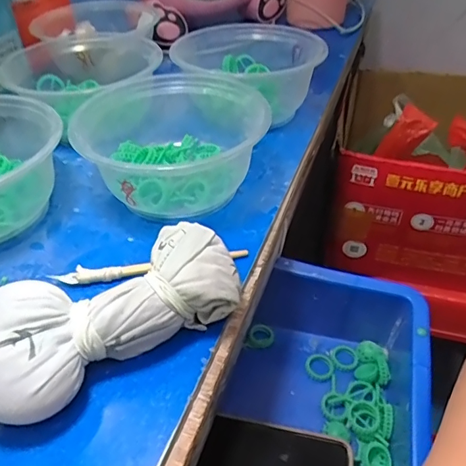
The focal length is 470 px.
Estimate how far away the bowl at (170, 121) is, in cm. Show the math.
Endpoints: (68, 128), (269, 128)
True span ≈ 14.8 cm
Apparent span = 269 - 68 = 201 px
Depth = focal length · true span / apparent span = 470 · 14.8 / 201 = 34.6 cm
